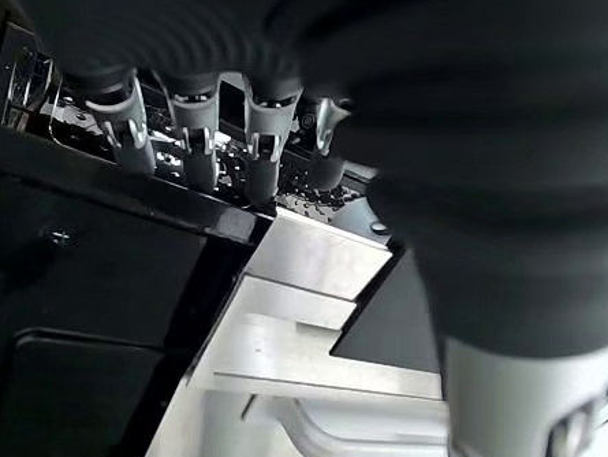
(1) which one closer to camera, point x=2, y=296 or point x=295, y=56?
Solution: point x=295, y=56
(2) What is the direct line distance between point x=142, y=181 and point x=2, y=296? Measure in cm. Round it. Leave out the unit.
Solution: 11
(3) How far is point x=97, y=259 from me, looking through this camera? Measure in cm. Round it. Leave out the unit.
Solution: 23
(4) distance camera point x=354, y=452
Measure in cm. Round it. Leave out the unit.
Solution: 33
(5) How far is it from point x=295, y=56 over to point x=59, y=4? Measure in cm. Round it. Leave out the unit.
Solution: 4
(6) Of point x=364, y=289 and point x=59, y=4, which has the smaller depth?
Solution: point x=59, y=4
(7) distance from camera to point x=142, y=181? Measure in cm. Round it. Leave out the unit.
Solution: 21
